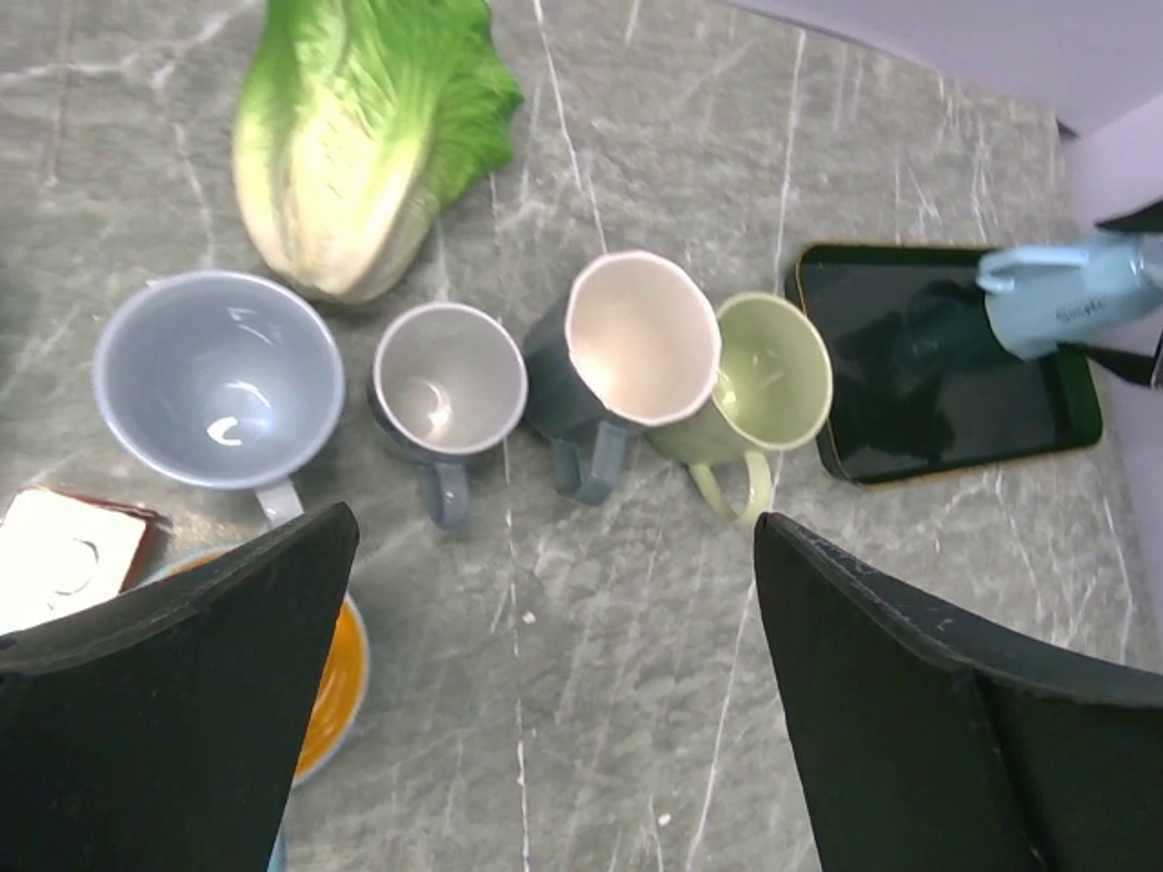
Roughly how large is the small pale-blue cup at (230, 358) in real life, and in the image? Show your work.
Physical span ≈ 8.4 cm
Endpoints: (176, 478), (267, 280)
Span in pixels = √((267 - 176)² + (478 - 280)²) = 218 px
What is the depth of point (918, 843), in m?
0.078
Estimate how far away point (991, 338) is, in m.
0.603
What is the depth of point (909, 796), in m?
0.079
